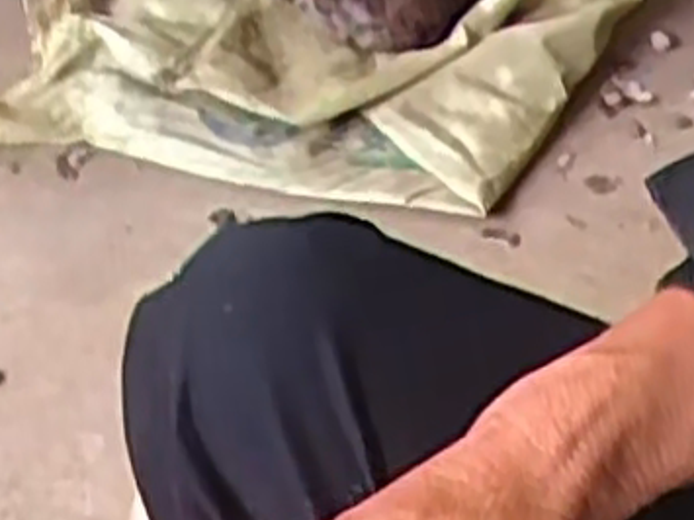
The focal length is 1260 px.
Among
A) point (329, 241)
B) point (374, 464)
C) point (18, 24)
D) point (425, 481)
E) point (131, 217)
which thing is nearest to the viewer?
point (425, 481)

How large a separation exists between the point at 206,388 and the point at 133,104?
29.14 inches

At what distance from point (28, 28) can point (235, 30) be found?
0.190m

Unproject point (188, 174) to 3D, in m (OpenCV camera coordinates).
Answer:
(-0.131, -0.071, 1.047)

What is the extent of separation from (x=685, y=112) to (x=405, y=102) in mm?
253

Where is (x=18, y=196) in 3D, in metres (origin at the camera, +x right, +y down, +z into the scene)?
(-0.264, -0.051, 1.018)

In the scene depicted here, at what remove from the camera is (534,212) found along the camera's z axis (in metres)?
1.013

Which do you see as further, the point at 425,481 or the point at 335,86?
the point at 335,86

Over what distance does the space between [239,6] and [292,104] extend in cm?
16.2

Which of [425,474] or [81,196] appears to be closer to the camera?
[425,474]

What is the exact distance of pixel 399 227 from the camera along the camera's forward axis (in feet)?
3.289

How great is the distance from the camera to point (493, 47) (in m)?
1.091

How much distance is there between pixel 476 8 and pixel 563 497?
2.798 feet

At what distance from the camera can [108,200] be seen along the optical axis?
39.88 inches

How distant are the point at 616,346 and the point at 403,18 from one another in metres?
0.835

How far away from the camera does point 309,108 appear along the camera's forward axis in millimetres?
1043

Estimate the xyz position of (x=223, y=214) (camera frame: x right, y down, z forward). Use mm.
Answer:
(-100, -37, 1023)

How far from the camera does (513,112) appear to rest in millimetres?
1056

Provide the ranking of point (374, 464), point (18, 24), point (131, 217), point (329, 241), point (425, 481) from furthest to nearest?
1. point (18, 24)
2. point (131, 217)
3. point (329, 241)
4. point (374, 464)
5. point (425, 481)

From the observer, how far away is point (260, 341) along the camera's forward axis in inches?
14.21

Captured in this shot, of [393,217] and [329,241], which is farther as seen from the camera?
[393,217]

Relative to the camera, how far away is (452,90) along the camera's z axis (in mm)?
1063

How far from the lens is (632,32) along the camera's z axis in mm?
1150
